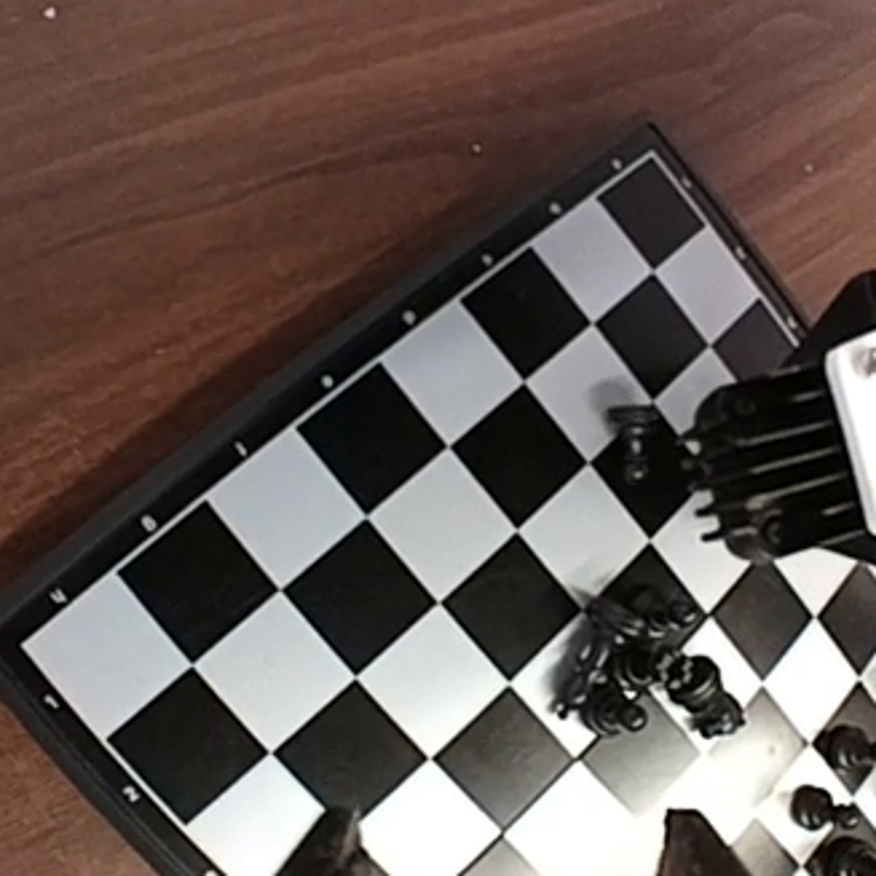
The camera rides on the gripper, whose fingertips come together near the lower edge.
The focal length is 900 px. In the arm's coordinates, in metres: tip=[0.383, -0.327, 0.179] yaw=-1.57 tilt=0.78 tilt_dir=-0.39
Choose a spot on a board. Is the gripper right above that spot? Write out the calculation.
Board: pixel (325, 612)
Going straight down, the gripper lands at: (317, 722)
Error right in the picture ≈ 0.001 m
Error up in the picture ≈ 0.031 m
Picture right, in the arm's axes = (cos(yaw), sin(yaw)) = (cos(-1.57), sin(-1.57)) = (0.001, -1.000)
Picture up, in the arm's axes = (-sin(yaw), cos(yaw)) = (1.000, 0.001)
Move = error right × picture right + error up × picture up = 0.001 × (0.001, -1.000) + 0.031 × (1.000, 0.001) = (0.031, -0.001) m
Goal = tip + move = (0.383, -0.327) + (0.031, -0.001) = (0.414, -0.328) m
Length of the move = √(0.031² + (-0.001)²) = 0.031 m
Lined up (within 0.02 m)? 0.031 ≥ 0.02, so no
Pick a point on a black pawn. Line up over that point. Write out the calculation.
Black pawn: pixel (813, 805)
Going straight down, the gripper lands at: (317, 722)
Error right in the picture ≈ 0.166 m
Error up in the picture ≈ -0.036 m
Picture right, in the arm's axes = (cos(yaw), sin(yaw)) = (cos(-1.57), sin(-1.57)) = (0.001, -1.000)
Picture up, in the arm's axes = (-sin(yaw), cos(yaw)) = (1.000, 0.001)
Move = error right × picture right + error up × picture up = 0.166 × (0.001, -1.000) + (-0.036) × (1.000, 0.001) = (-0.036, -0.166) m
Goal = tip + move = (0.383, -0.327) + (-0.036, -0.166) = (0.347, -0.493) m
Length of the move = √((-0.036)² + (-0.166)²) = 0.170 m
Lined up before the move (within 0.02 m)? 0.170 ≥ 0.02, so no
